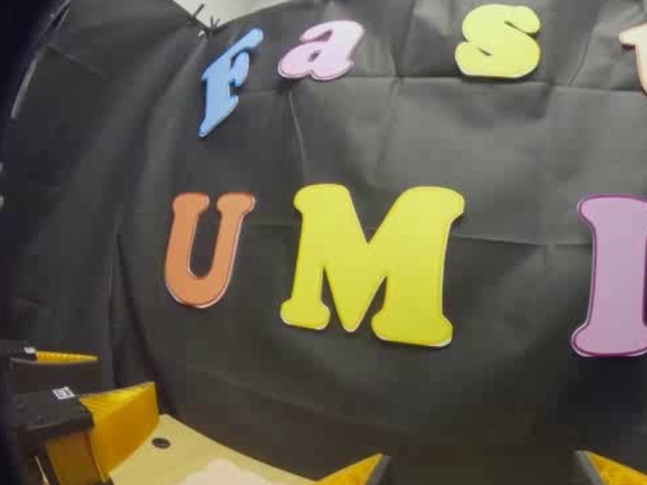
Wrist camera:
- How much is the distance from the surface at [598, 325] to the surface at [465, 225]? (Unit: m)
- ~0.333 m
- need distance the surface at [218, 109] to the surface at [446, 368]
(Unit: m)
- My estimate is 1.014 m.
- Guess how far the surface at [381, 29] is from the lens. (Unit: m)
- Approximately 0.997 m.
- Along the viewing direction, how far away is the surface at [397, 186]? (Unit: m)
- Around 0.880 m.
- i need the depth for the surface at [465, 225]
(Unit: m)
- Close to 0.801 m.
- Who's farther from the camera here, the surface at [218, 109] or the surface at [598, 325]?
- The surface at [218, 109] is farther.
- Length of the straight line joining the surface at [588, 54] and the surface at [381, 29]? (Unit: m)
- 0.505 m
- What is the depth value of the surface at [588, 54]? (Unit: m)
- I'd say 0.768 m.
